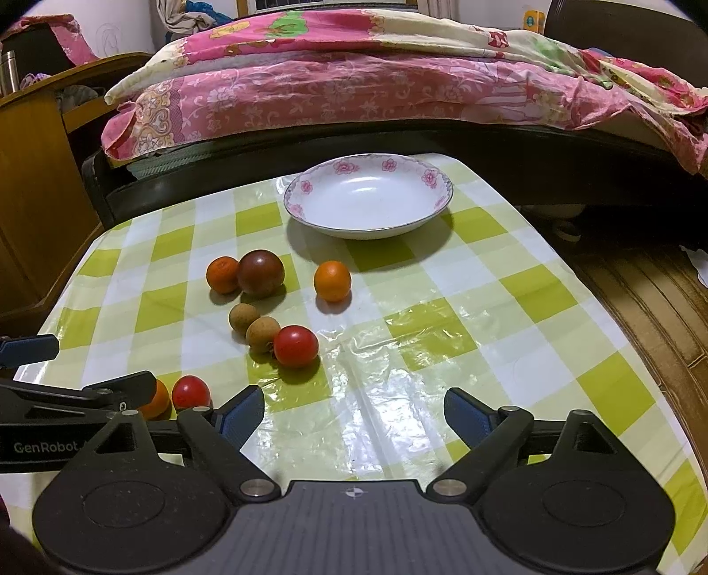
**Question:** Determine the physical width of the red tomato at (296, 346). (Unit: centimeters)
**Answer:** about 3.1 cm

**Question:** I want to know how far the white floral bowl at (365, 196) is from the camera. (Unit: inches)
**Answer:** about 14.6 in

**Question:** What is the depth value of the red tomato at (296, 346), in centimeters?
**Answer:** about 21.5 cm

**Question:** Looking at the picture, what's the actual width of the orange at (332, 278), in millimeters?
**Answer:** about 30 mm

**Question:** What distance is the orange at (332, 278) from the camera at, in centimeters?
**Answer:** about 25.7 cm

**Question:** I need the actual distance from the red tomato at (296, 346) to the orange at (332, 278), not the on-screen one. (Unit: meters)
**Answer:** about 0.068 m

